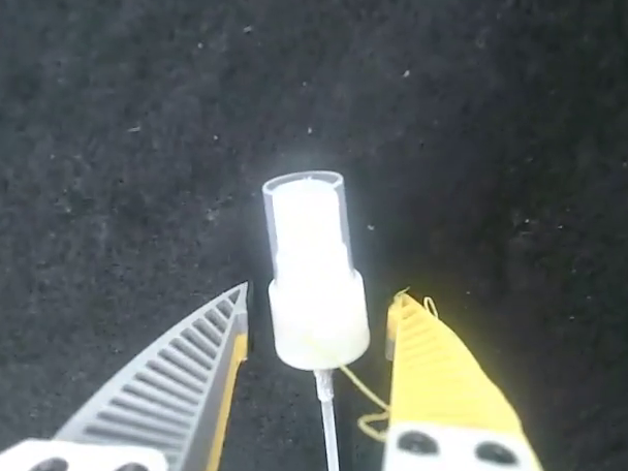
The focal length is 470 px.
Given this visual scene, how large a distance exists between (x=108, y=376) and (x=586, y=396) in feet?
0.46

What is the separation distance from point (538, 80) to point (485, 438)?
7.6 centimetres

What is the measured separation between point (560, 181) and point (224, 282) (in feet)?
0.28

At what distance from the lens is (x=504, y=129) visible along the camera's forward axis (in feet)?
0.36

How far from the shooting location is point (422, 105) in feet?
0.35

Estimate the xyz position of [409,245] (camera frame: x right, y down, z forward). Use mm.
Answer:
(24, 2, 120)

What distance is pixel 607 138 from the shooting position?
11.1 centimetres

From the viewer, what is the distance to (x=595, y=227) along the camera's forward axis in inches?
4.74

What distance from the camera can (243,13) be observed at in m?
0.10

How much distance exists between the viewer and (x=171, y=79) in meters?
0.10

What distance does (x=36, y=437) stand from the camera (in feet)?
0.46

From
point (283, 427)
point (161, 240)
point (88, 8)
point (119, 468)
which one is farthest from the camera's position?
point (283, 427)

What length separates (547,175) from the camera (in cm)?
11.4

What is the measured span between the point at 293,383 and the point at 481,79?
95 mm

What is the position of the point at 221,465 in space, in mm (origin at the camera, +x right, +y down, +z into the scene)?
(-29, 73, 149)

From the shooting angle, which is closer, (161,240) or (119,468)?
(119,468)

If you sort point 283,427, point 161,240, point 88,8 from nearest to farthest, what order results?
point 88,8 → point 161,240 → point 283,427

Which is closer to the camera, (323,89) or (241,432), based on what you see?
(323,89)

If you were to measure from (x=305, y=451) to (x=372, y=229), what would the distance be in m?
0.08

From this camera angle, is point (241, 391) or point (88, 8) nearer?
point (88, 8)

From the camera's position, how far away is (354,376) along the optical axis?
0.14m

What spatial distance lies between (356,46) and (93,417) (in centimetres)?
8.9

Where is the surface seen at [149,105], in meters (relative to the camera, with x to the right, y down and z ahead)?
(-0.037, -0.029, 0.104)
